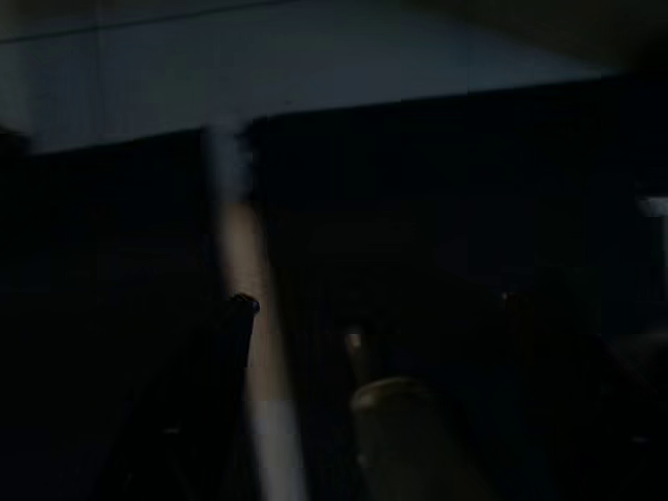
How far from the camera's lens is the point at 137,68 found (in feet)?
2.077

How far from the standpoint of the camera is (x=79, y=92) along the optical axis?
630mm

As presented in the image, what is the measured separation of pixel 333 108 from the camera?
0.624 meters

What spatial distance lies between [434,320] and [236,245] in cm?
30.0

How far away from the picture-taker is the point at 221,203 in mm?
610

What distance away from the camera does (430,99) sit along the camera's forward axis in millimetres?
628

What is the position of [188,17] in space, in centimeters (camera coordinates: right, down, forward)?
(-22.8, -35.1, 64.2)

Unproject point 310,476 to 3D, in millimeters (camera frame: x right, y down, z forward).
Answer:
(-39, 316, 585)

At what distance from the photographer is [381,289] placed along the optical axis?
23.71 inches

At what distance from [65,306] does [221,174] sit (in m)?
0.289

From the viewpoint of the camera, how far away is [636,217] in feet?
2.022

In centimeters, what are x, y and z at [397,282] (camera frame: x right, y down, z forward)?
(8.3, 4.8, 60.3)

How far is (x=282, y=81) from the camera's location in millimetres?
627

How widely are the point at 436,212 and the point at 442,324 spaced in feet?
0.523

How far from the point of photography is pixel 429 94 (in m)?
0.629

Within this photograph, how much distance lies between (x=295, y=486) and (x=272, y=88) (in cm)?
57.0

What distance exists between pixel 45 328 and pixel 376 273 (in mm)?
473
